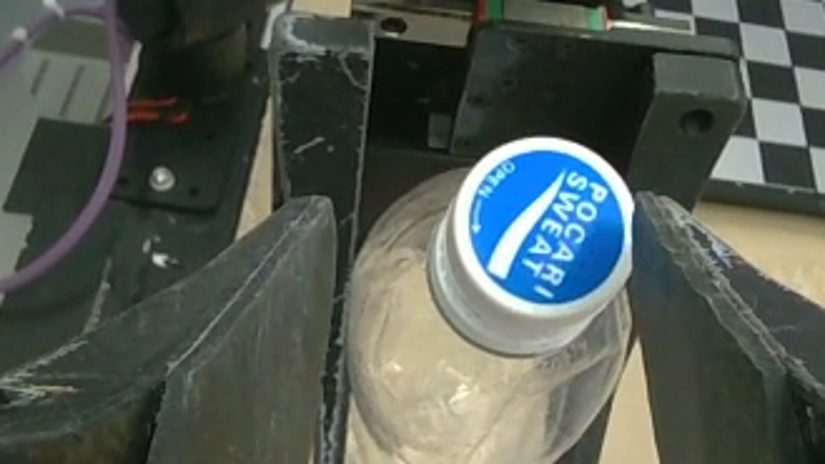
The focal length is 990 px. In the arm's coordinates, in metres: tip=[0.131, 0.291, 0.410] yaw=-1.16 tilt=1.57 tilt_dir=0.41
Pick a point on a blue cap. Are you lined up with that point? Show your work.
Blue cap: pixel (532, 226)
Where the gripper would land, going straight down: (479, 225)
Gap right in the image ~ 0.008 m
Gap up in the image ~ 0.000 m
Image right, in the arm's axes = (cos(yaw), sin(yaw)) = (cos(-1.16), sin(-1.16)) = (0.399, -0.917)
Image up, in the arm's axes = (-sin(yaw), cos(yaw)) = (0.917, 0.399)
Move = gap right * image right + gap up * image up = 0.008 * (0.399, -0.917) + 0.000 * (0.917, 0.399) = (0.003, -0.007) m
New position = tip + move = (0.131, 0.291) + (0.003, -0.007) = (0.134, 0.284) m
Distance to move = sqrt(0.003**2 + (-0.007)**2) = 0.008 m
Lined up (within 0.02 m)? 0.008 < 0.02, so yes
